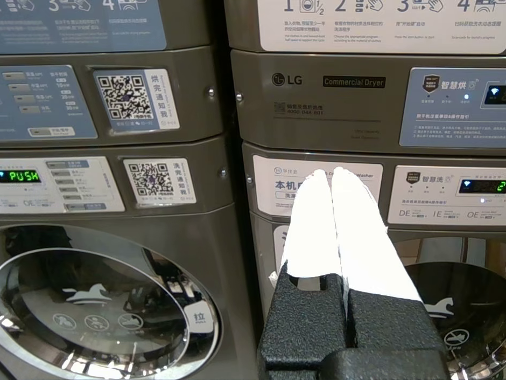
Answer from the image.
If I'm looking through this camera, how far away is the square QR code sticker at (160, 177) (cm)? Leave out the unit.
55.7
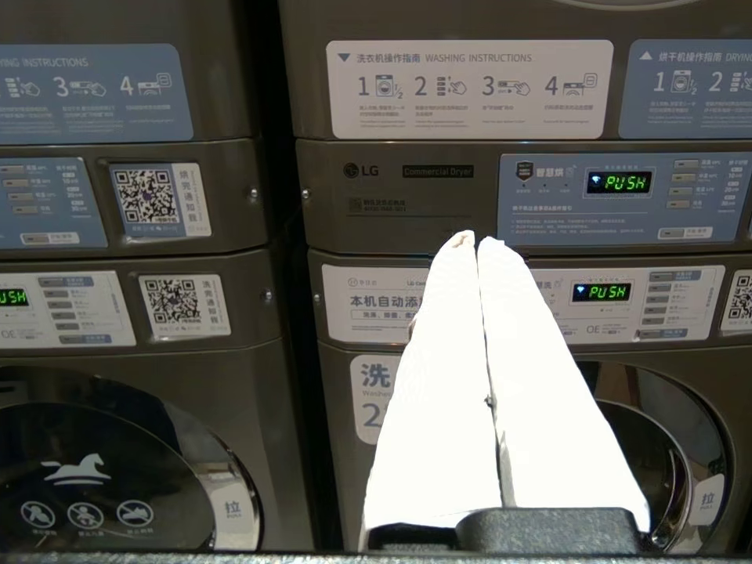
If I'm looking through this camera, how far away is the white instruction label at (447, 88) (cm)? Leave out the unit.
52.0
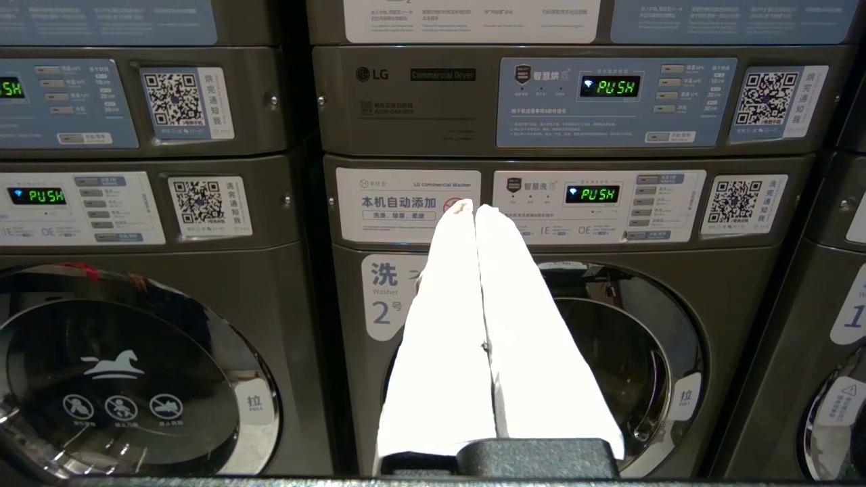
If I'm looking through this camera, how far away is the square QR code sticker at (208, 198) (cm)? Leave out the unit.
59.4
